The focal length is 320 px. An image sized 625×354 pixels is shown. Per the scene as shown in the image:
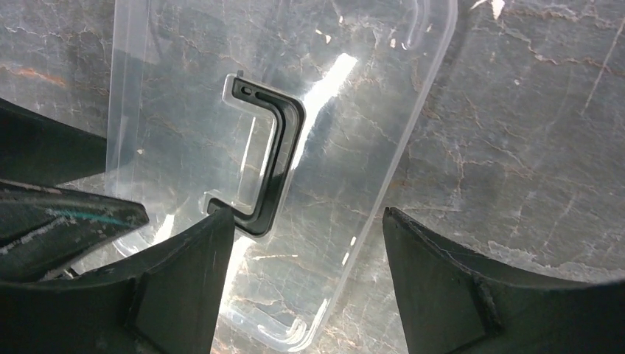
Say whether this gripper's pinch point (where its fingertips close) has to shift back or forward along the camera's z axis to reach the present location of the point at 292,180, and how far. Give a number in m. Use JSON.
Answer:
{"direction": "forward", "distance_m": 0.034}

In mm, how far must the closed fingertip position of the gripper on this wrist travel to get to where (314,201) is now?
33

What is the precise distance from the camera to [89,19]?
20.7 centimetres

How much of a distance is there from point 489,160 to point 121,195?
0.811 ft

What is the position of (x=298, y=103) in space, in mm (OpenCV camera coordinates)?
(-6, -40, 170)

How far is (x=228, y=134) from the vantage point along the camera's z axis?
0.191 meters

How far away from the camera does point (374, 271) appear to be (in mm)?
180

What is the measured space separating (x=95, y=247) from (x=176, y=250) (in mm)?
99

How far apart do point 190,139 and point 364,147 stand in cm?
11.2

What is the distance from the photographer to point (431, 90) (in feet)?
0.475

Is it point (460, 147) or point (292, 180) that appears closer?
point (460, 147)

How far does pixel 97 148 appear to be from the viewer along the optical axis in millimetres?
210

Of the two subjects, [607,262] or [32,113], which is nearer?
[607,262]

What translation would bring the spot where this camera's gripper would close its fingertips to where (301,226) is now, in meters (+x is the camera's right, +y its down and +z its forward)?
(-0.004, 0.012, 0.041)

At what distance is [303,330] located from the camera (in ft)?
0.694

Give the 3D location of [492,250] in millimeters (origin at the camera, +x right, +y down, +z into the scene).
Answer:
(88, 35, 154)

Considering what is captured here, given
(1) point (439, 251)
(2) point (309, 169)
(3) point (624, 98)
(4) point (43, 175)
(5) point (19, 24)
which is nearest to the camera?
(1) point (439, 251)

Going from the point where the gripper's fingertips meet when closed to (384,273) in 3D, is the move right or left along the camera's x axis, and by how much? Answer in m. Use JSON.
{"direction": "right", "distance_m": 0.043}

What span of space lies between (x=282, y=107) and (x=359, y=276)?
0.346 feet

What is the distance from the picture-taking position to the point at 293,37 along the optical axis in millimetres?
161

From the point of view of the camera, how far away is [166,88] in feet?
0.654

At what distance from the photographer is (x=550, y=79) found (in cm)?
12.8

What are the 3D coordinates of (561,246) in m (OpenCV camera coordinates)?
(0.113, 0.031, 0.142)

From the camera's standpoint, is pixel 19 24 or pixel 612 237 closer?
pixel 612 237

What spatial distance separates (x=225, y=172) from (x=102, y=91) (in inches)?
4.33

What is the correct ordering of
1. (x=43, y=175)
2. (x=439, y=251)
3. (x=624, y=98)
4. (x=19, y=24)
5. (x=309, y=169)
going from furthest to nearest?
(x=19, y=24) > (x=43, y=175) > (x=309, y=169) > (x=624, y=98) > (x=439, y=251)
